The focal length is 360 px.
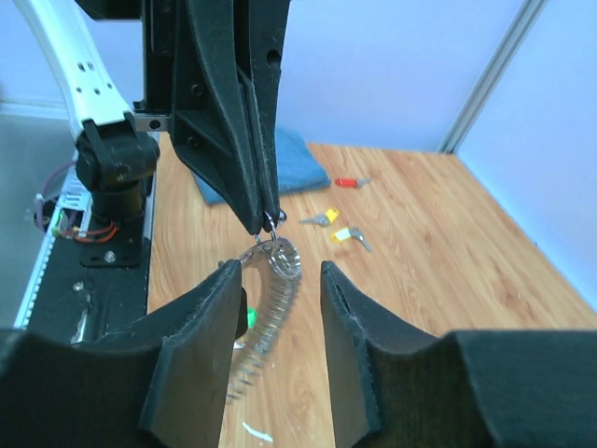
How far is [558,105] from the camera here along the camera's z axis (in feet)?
2.30

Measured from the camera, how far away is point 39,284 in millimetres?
421

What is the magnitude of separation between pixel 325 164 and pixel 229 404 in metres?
0.51

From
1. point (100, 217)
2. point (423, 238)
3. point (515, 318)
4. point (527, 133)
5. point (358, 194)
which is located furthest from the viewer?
point (527, 133)

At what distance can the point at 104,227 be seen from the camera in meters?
0.49

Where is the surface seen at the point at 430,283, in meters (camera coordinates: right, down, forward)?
(0.213, 0.097, 0.571)

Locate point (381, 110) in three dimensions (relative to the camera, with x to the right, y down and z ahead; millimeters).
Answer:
(201, -262, 854)

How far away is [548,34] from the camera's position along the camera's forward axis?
72.4cm

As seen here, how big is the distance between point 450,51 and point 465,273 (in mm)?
495

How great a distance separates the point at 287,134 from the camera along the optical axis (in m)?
0.77

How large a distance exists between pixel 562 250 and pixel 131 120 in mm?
774

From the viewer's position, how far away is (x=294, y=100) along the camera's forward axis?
0.79 m

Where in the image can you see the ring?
(272, 281)

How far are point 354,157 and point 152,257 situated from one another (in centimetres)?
48.9

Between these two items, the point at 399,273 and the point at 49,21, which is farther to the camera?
the point at 399,273

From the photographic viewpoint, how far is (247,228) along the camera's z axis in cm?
17.3

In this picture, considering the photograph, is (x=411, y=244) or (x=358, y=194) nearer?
(x=411, y=244)

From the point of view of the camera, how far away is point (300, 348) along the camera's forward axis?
0.44 m
